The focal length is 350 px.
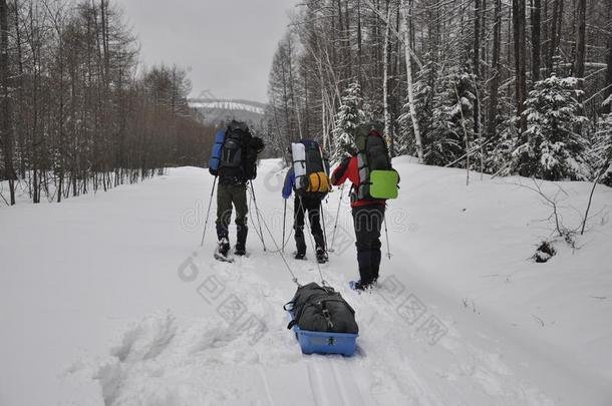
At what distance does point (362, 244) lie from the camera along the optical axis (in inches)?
179

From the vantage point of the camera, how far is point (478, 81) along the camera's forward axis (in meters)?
15.1

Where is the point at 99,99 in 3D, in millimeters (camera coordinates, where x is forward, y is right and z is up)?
(12867, -7657, 3838)

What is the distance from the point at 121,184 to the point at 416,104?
46.4ft

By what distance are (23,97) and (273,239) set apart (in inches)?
333

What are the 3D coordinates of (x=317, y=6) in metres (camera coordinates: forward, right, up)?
(17.55, 0.58, 9.96)

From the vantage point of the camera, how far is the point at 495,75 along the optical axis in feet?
43.4

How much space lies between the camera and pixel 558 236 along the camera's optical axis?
16.4ft

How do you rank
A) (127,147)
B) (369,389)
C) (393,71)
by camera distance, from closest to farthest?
(369,389) < (127,147) < (393,71)

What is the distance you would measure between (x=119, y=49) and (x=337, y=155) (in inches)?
542

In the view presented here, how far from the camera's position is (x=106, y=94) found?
13695 millimetres

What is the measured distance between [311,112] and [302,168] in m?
27.8

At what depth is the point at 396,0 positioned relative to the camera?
1404cm

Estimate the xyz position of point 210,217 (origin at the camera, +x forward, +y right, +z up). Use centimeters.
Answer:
(921, -255, -37)

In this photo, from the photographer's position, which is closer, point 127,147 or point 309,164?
point 309,164

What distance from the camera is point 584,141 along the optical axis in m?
8.98

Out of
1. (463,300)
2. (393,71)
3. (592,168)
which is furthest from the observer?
(393,71)

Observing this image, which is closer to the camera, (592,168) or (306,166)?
(306,166)

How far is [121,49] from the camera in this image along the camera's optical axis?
64.5ft

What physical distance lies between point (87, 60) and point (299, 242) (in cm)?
1088

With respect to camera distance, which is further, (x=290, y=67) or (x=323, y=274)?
(x=290, y=67)

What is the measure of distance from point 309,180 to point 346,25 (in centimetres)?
1760

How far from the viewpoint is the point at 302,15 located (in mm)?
23312
